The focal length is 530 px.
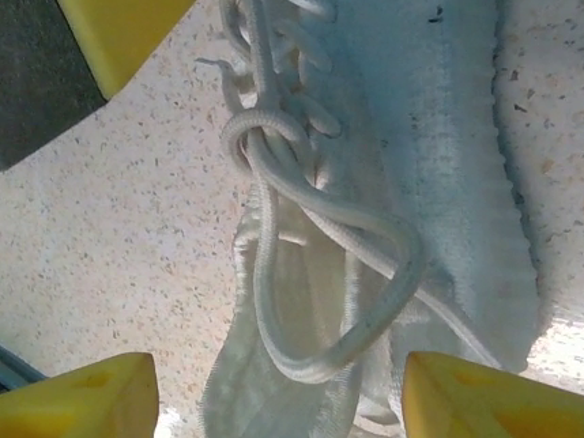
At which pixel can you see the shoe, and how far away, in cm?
(433, 95), 15.1 cm

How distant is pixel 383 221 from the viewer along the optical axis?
126 mm

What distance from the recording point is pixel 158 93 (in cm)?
26.1

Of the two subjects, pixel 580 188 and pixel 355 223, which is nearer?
pixel 355 223

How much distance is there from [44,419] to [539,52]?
0.516ft

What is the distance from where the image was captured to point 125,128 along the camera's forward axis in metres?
0.283

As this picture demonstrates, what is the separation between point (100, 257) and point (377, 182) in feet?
0.746

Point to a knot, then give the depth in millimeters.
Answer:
(259, 136), 136 millimeters

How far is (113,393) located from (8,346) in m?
0.436

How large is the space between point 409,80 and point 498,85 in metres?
0.035

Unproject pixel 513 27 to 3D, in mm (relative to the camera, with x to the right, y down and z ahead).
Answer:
(67, -58, 160)

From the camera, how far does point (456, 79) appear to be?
0.153 m

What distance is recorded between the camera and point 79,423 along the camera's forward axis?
6.8 centimetres

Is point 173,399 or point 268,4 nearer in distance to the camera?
point 268,4

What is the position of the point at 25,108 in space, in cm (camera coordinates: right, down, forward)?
(-5.9, -2.4, 11.3)

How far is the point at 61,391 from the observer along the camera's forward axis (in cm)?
7.6

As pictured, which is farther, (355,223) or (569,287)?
(569,287)

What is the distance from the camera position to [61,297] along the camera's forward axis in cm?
37.1

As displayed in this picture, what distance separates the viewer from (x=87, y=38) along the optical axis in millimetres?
105
